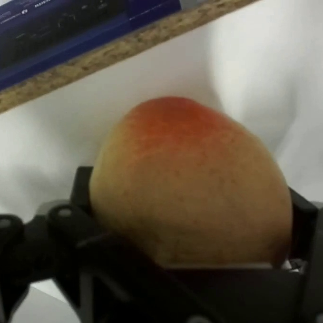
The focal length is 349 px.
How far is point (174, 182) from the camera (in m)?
0.115
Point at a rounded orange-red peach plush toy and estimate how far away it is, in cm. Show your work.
Position in the image: (188, 162)
Opposite edges: (89, 182), (286, 182)
Span in pixels = 286 - 89 = 197 px
Actual span ≈ 7.0 cm
Distance from the camera = focal length · actual span / span in pixels = 349 · 7.0 / 197 = 12.4 cm
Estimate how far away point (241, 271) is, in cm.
9.3
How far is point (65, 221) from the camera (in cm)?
11.2
